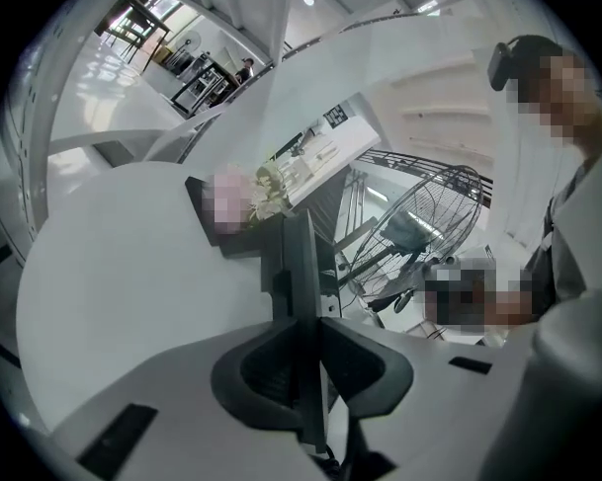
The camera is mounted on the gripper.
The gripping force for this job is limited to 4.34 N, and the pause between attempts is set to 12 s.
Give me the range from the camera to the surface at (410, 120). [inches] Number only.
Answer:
125.6
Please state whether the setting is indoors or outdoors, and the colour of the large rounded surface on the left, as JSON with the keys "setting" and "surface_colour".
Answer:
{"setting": "indoors", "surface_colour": "white"}
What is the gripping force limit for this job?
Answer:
The gripping force limit for this job is 4.34 N.
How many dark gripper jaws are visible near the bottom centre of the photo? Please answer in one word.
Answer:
Two
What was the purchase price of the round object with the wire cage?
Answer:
The price of that object cannot be determined from the photo.
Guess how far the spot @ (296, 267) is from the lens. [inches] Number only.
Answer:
4.3
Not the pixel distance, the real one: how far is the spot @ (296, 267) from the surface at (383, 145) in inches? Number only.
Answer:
223.8
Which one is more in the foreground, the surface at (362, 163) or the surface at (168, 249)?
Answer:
surface at (168, 249)
